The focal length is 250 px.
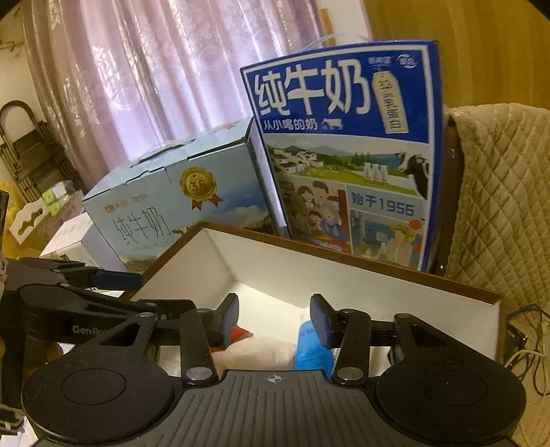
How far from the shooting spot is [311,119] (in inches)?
9.96

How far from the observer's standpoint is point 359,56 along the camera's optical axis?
174 mm

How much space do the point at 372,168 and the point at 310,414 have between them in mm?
245

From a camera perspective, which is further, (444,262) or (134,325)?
(444,262)

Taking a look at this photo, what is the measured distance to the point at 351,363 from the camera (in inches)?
2.44

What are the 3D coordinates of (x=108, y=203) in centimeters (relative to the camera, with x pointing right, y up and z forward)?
(-23.7, 4.9, 30.8)

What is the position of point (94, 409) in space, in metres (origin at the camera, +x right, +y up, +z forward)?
(-0.039, -0.037, 0.036)

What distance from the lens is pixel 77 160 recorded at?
4.445ft

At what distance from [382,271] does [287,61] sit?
0.225 metres

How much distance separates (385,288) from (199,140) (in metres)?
0.280

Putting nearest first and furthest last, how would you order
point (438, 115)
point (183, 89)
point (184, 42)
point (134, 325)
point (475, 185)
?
point (134, 325) < point (438, 115) < point (475, 185) < point (184, 42) < point (183, 89)

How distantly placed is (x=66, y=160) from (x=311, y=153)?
1968 millimetres

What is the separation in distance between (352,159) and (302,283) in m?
0.144

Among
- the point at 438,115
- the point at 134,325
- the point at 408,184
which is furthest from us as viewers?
the point at 408,184

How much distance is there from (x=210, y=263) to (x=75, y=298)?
234mm

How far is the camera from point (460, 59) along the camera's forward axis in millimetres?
224

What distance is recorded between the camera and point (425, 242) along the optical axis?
254mm

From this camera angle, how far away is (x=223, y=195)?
0.305 m

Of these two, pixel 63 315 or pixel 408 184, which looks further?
pixel 408 184

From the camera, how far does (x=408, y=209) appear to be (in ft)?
0.803

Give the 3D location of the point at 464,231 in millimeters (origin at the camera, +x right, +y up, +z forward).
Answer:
(301, 11, 329)

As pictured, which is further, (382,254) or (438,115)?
(382,254)

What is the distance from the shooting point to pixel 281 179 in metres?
0.346
